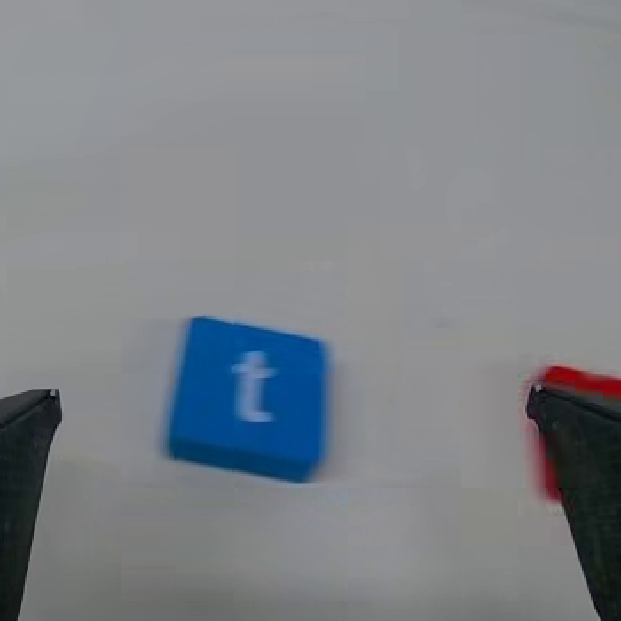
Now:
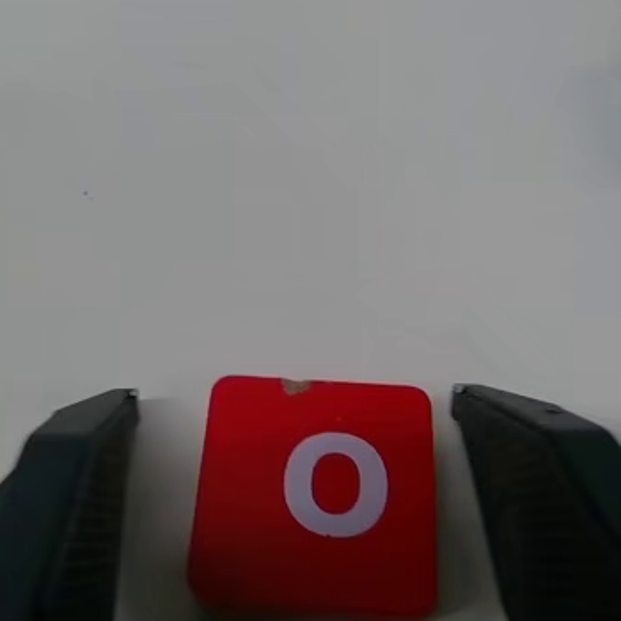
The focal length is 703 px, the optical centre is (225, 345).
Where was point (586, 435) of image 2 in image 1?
on the gripper
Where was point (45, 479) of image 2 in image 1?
on the gripper
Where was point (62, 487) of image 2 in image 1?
on the gripper
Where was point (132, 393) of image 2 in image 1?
on the gripper
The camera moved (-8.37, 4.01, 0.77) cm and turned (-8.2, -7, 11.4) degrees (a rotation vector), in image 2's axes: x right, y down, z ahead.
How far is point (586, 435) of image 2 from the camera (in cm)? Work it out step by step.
Same point in image 1: it moves with the camera, so can't triangulate
Estimated depth ≈ 7.5 cm
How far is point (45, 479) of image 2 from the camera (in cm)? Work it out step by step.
Same point in image 1: it moves with the camera, so can't triangulate
Estimated depth ≈ 7.1 cm
